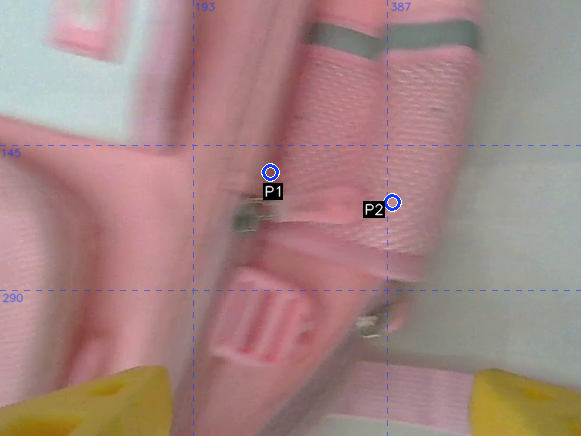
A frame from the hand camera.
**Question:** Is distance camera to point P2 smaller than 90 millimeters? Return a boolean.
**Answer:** False

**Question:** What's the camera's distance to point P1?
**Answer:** About 164 millimeters.

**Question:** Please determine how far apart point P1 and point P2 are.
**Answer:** About 45 millimeters.

